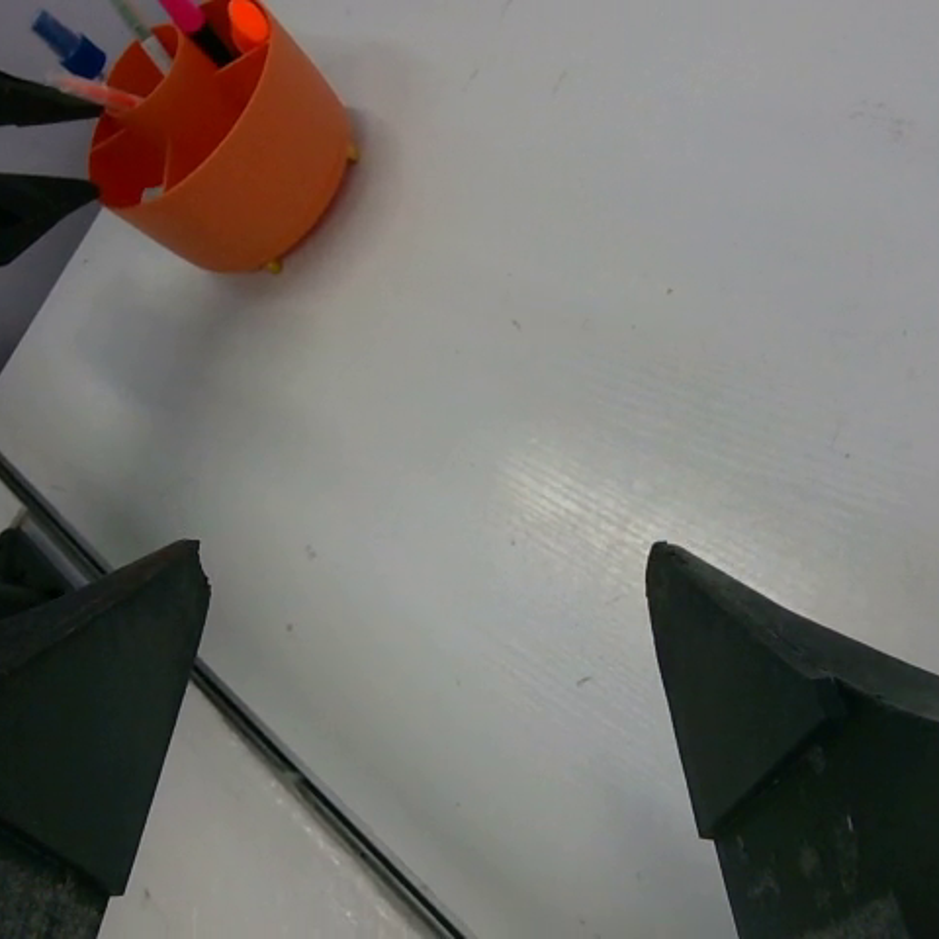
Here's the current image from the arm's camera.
[request] Tell me which way, left or right, the TCP should go for the blue cap located at column 77, row 53.
[reply] left
[request] Where's the orange tub located at column 225, row 165 relative to the claw, left or right?
[reply] left
[request] What is the projected distance from the fingertips to the orange tub located at column 225, row 165 along the approach direction, in metres?
[reply] around 0.298 m
[request] How far must the jaws travel forward to reach the level of the blue cap located at column 77, row 53, in metres?
[reply] around 0.379 m
